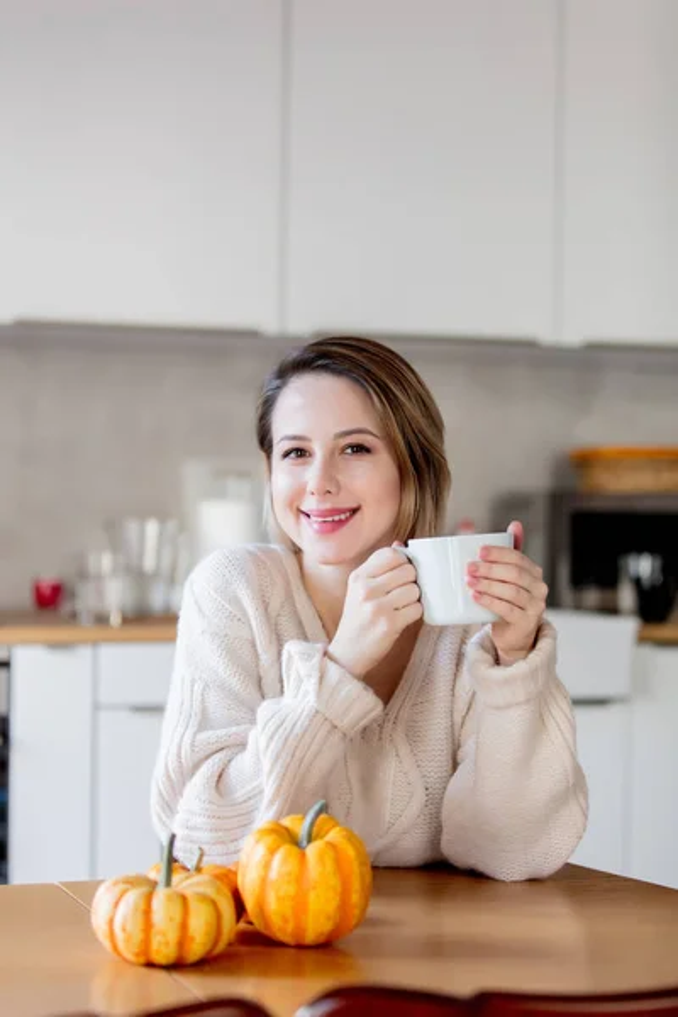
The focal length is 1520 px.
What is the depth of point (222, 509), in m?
3.584
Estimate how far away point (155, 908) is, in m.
1.068
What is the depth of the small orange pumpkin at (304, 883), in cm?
112.7
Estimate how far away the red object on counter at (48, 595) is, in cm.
350.2
